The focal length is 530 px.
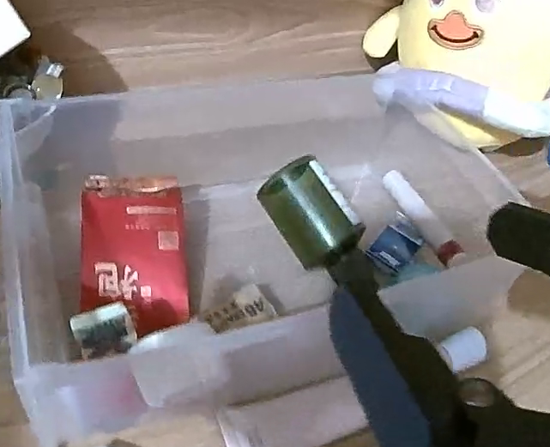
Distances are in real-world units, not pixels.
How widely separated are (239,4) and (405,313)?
274 millimetres

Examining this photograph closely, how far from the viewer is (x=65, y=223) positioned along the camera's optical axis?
0.952 ft

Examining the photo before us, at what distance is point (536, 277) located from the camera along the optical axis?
0.337m

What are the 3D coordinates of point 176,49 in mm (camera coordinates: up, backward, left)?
(134, -386, 74)

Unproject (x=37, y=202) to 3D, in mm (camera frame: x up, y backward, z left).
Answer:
(10, -278, 134)

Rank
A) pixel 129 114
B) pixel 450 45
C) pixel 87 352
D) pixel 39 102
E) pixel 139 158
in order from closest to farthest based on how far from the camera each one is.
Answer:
1. pixel 87 352
2. pixel 39 102
3. pixel 129 114
4. pixel 139 158
5. pixel 450 45

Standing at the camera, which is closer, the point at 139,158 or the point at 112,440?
the point at 112,440

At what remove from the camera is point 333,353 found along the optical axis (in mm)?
231

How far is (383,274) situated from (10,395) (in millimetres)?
213

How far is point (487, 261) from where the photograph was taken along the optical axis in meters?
0.230

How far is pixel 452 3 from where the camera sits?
358 mm

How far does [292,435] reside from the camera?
22.6cm

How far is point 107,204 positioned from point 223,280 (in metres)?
0.076

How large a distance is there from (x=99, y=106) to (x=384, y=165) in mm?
208

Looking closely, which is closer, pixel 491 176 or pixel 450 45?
pixel 491 176

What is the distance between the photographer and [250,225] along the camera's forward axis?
1.060ft

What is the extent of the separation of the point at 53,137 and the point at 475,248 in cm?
25.4

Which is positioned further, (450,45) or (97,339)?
(450,45)

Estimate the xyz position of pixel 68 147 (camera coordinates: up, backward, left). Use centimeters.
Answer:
(4.1, -27.3, 11.4)

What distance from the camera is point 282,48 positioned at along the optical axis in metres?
0.431

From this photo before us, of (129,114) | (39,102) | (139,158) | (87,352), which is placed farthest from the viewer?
(139,158)

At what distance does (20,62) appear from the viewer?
0.296 metres

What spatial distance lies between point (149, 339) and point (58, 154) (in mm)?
130
